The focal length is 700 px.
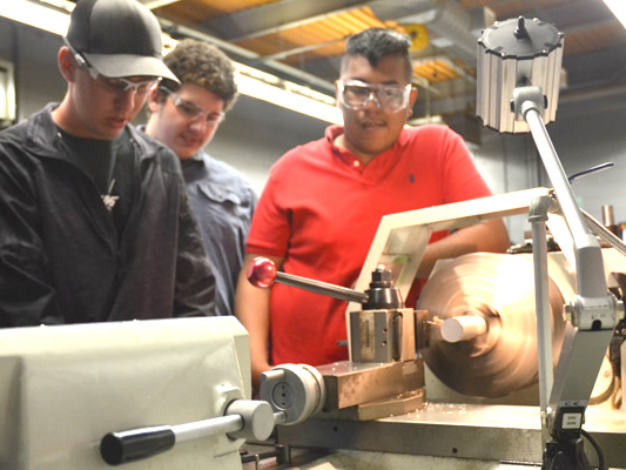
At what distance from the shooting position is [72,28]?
1570 mm

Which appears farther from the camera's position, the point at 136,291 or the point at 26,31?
the point at 26,31

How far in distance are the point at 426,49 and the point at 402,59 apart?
4.50m

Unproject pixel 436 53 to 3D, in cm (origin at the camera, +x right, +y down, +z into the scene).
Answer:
(110, -162, 621)

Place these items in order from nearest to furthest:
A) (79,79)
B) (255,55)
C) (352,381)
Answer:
(352,381) < (79,79) < (255,55)

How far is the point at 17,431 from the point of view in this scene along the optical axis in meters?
0.58

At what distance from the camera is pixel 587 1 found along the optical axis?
17.4ft

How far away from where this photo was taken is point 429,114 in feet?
23.6

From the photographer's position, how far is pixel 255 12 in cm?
522

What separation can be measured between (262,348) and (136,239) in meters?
0.41

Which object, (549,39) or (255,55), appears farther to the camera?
(255,55)

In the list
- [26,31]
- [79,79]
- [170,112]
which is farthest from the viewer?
[26,31]

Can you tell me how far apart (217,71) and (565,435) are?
1.69 meters

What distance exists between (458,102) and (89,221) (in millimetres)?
5981

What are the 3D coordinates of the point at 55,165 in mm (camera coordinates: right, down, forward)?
(-582, -158, 1576)

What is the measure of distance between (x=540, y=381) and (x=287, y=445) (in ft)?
1.50

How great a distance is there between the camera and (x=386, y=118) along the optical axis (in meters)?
1.76

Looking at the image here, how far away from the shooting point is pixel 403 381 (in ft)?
4.12

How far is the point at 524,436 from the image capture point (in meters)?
1.02

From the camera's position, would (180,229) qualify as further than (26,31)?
No

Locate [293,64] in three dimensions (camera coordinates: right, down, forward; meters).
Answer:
(-0.18, -1.56, 6.35)

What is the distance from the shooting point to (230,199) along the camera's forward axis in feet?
7.77

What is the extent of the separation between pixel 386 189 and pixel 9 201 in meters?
0.87
